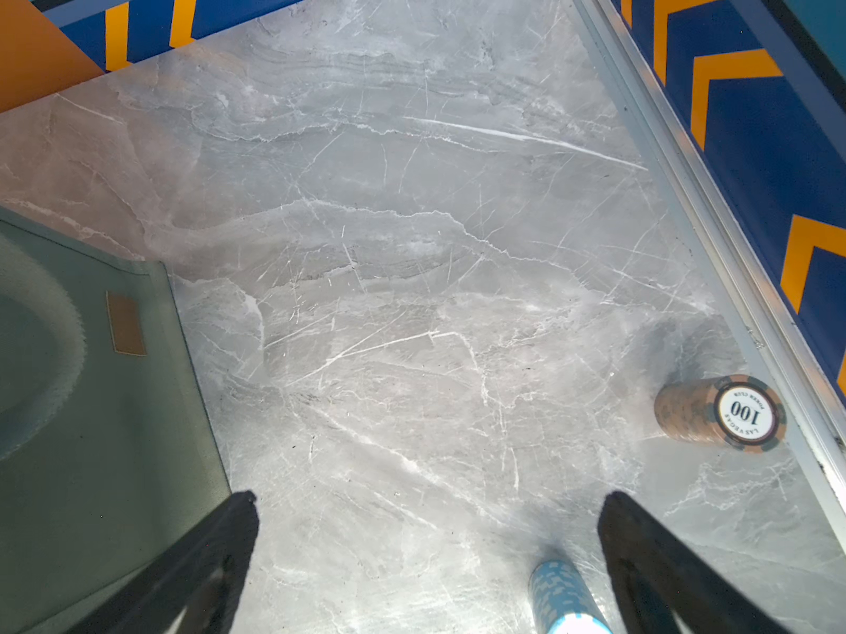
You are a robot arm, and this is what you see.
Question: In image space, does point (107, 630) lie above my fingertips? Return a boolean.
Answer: False

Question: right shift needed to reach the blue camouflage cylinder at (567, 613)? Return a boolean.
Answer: True

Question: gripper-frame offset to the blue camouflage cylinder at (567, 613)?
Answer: Right by 7.4cm, then down by 13.3cm, then forward by 4.1cm

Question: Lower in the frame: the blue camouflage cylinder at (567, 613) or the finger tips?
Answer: The blue camouflage cylinder at (567, 613)

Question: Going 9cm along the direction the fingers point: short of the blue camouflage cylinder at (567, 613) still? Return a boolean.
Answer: False

